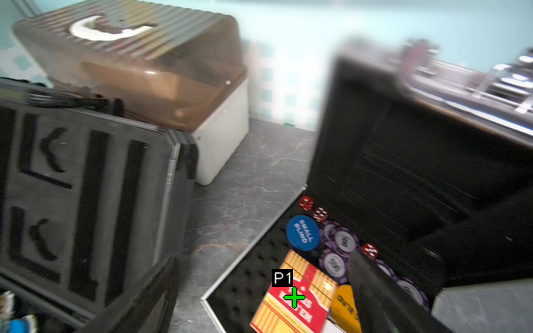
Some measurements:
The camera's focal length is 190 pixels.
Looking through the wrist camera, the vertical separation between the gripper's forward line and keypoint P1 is 146 mm down.
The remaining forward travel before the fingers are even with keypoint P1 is 69 mm.
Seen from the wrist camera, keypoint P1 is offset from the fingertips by 38 mm right.
